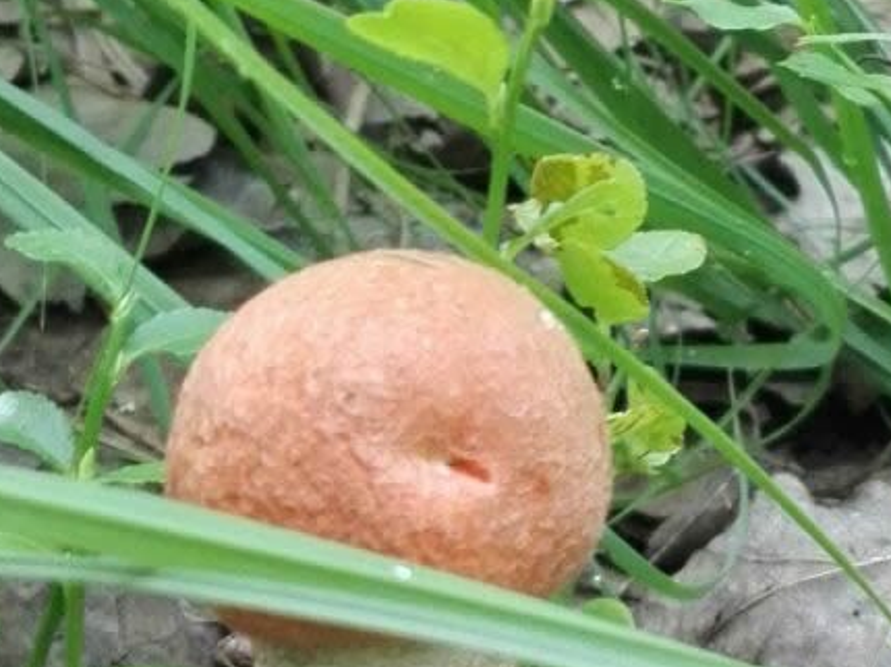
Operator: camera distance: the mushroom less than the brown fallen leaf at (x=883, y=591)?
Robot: yep
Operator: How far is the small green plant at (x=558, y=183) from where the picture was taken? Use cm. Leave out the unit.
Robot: 35
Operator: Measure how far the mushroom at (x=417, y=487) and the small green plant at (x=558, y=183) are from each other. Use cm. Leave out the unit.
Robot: 7
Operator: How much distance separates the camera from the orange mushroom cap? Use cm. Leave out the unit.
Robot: 29
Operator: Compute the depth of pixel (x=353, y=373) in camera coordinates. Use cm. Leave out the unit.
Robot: 29
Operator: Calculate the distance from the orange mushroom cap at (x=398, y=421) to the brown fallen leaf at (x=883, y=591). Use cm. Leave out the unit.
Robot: 13
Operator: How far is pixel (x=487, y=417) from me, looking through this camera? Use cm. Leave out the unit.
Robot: 29
